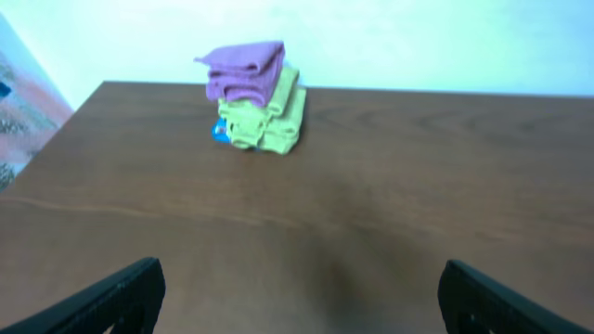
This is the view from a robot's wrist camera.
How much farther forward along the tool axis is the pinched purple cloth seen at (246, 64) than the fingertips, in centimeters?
41.7 cm
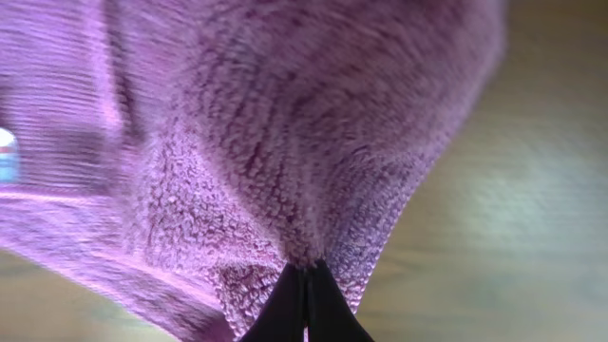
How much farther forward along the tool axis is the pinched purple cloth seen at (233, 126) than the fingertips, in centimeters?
3.7 cm
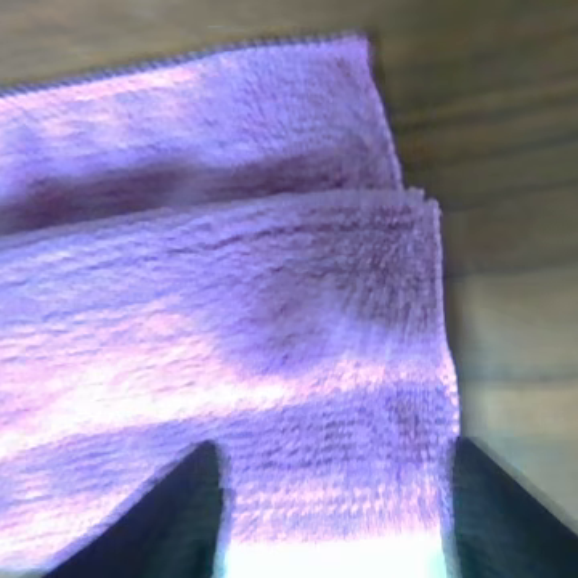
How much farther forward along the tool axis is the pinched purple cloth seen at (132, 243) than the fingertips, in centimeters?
5.0 cm
